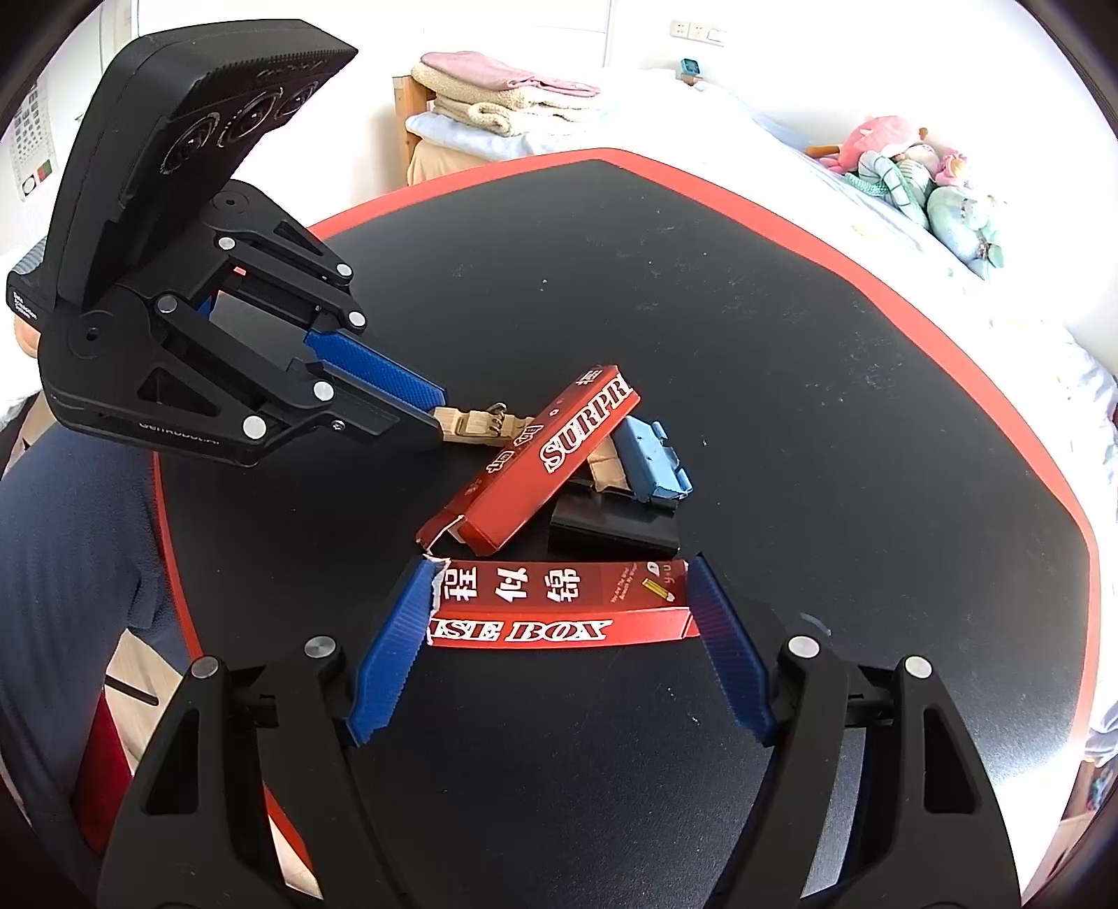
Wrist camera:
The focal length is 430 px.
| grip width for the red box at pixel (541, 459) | 2.2 centimetres |
